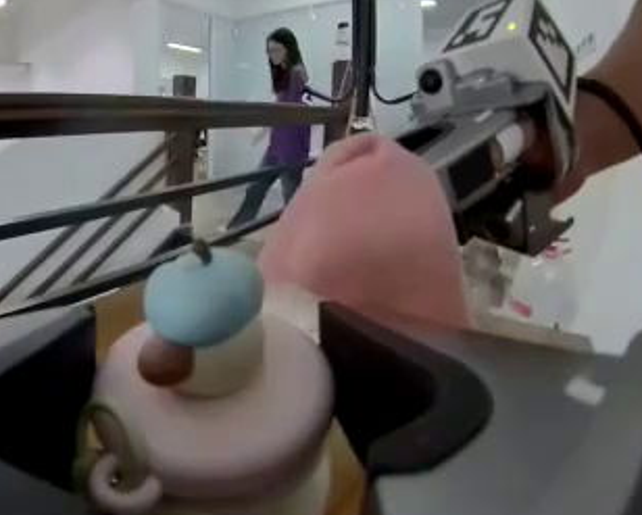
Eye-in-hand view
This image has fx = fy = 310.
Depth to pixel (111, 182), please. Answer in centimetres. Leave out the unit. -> 187.3
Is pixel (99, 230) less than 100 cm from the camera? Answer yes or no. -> No
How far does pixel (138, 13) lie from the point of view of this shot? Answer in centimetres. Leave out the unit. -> 217.9
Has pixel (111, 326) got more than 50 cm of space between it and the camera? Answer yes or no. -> No
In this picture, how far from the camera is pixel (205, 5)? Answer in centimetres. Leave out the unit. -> 283.1
